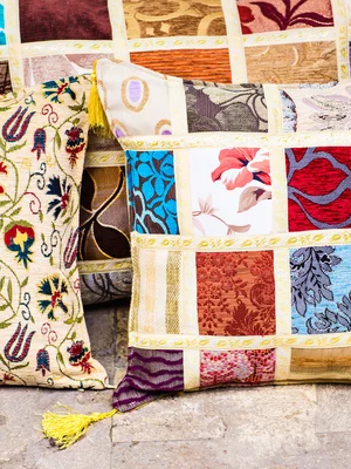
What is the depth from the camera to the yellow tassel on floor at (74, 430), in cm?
204.7
